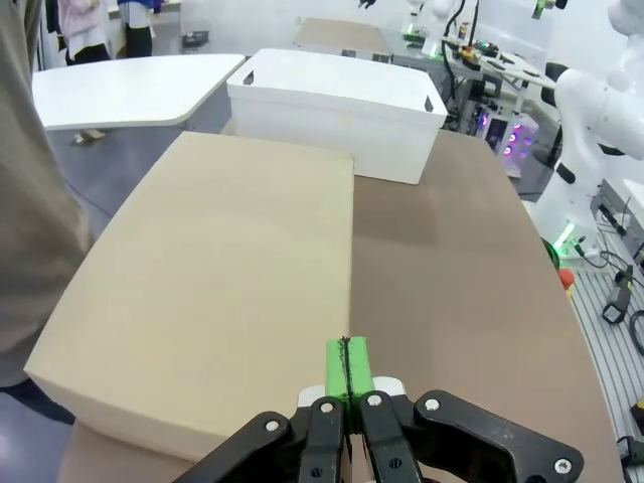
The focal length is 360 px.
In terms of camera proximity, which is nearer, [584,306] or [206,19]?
[584,306]

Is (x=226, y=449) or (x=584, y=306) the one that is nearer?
(x=226, y=449)

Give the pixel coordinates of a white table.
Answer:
(131,89)

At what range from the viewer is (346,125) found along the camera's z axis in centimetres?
55.1

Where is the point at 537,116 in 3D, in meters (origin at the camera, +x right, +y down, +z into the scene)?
(2.371, -1.647, 3.451)

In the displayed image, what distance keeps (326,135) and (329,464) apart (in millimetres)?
552

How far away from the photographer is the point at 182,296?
0.240m

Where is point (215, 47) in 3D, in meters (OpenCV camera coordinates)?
(-1.251, -2.343, 3.398)

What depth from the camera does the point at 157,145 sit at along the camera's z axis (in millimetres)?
2377

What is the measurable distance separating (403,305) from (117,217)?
323 millimetres

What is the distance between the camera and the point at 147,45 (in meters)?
2.346

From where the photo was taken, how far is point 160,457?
0.261 metres

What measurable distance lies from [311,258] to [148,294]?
128mm

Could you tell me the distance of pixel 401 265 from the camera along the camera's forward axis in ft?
1.555

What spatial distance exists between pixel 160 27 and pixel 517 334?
13.329ft

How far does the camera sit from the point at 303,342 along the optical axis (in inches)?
9.11

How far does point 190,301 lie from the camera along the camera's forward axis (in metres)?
0.239

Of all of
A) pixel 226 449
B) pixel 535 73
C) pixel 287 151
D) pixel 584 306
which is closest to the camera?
pixel 226 449
